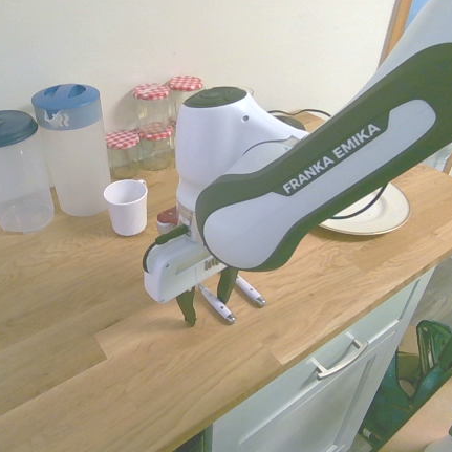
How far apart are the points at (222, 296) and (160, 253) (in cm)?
19.7
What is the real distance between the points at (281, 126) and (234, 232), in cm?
13.9
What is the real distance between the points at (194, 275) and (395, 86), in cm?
34.3
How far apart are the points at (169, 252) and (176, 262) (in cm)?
1.8
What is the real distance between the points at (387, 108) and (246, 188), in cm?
11.9
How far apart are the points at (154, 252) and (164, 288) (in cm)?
5.3
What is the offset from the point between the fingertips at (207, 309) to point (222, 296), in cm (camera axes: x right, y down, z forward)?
2.6, -1.9, 1.2
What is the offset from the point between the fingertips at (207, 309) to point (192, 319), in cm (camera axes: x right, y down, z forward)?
-2.3, 0.6, -3.6
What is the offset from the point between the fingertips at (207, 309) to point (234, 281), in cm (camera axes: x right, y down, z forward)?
4.1, -4.6, -1.1
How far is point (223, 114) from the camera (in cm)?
41.1
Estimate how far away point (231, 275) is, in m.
0.614
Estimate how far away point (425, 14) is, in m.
0.283
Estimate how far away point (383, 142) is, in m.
0.281
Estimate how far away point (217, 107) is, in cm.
40.9
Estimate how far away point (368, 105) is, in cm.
27.7
